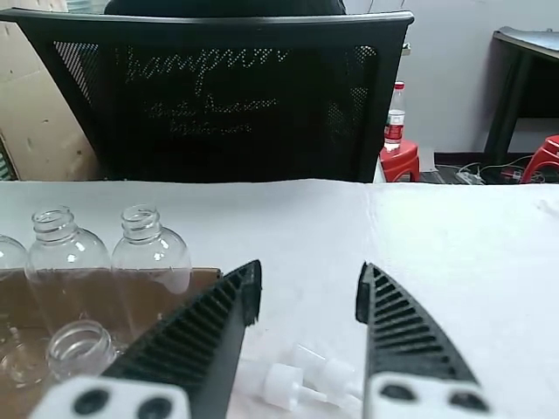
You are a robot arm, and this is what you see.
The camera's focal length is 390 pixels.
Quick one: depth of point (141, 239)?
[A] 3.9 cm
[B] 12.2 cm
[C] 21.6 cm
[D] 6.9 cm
[C] 21.6 cm
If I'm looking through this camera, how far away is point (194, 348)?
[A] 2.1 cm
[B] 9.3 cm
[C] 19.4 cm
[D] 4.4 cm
[B] 9.3 cm
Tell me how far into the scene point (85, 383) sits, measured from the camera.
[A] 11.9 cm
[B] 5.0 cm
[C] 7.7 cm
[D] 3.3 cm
[C] 7.7 cm
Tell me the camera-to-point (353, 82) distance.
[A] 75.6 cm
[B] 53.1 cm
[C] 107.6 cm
[B] 53.1 cm
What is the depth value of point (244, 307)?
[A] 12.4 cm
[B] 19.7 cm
[A] 12.4 cm
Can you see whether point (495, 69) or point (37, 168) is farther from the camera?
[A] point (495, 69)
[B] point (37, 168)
[A] point (495, 69)
